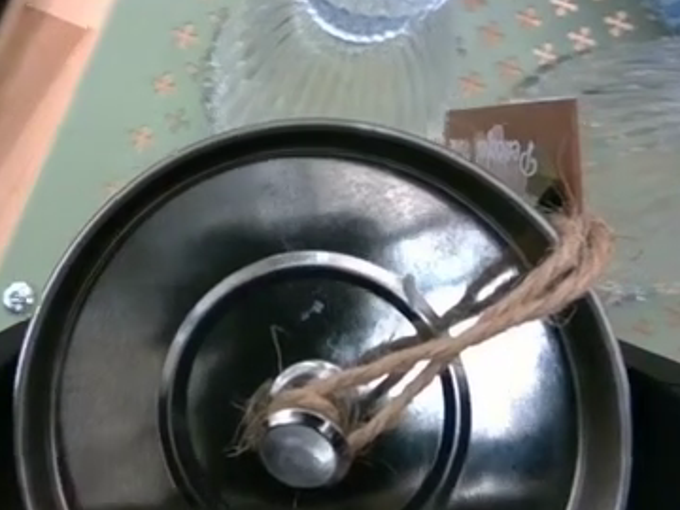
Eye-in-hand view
depth reading for the spot at x=276, y=410: 7 centimetres
the spot at x=531, y=505/the spot at x=673, y=352 closer to camera: the spot at x=531, y=505
camera depth of the spot at x=548, y=465: 8 centimetres
the spot at x=616, y=446 observed depth: 8 centimetres
depth at the spot at x=229, y=473: 8 centimetres
the spot at x=50, y=187 observed depth: 16 centimetres
